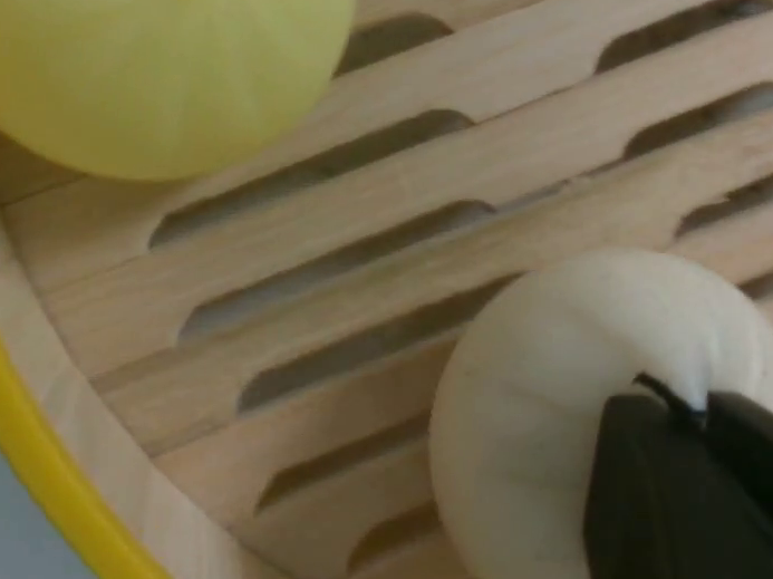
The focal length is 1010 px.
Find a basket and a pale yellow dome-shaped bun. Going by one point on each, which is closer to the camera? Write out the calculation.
Basket: at (666, 65), depth ≈ 15.5 cm
Pale yellow dome-shaped bun: at (617, 316), depth ≈ 12.5 cm
Comparison: 12.5 < 15.5
Answer: pale yellow dome-shaped bun
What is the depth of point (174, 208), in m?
0.150
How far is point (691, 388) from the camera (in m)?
0.119
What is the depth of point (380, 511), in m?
0.157
